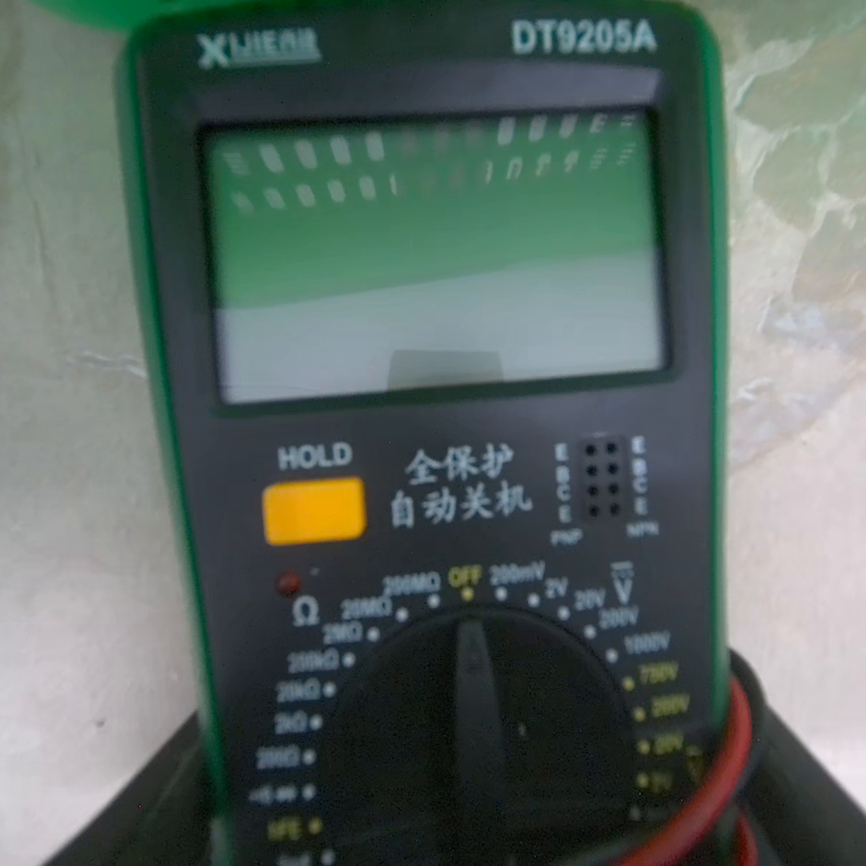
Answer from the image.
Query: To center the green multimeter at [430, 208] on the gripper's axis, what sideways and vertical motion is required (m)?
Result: 0.008 m to the left, 0.082 m up.
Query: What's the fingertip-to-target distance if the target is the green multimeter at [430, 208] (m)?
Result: About 0.084 m.
